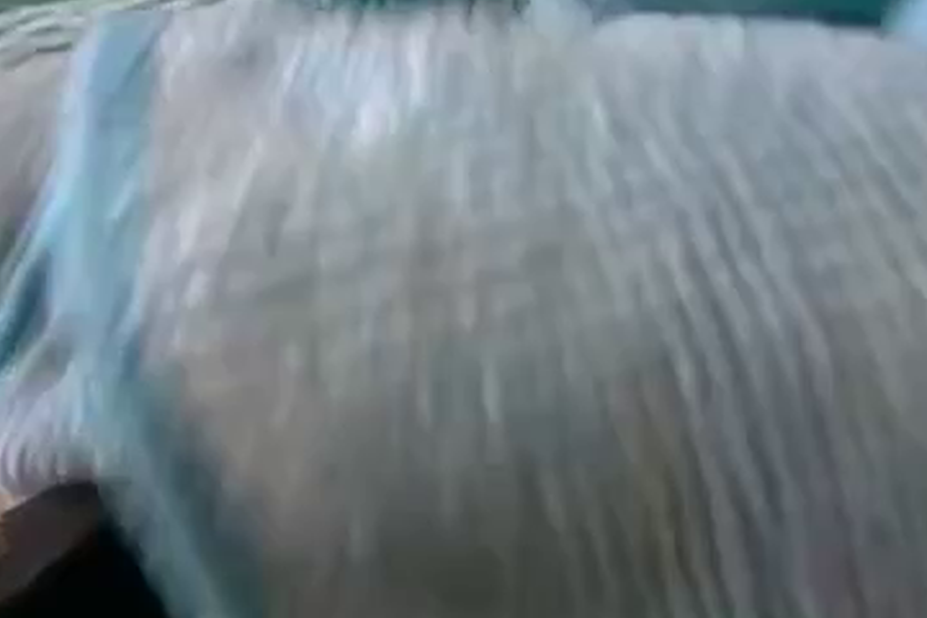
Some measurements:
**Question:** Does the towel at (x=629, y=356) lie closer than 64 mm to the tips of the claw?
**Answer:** yes

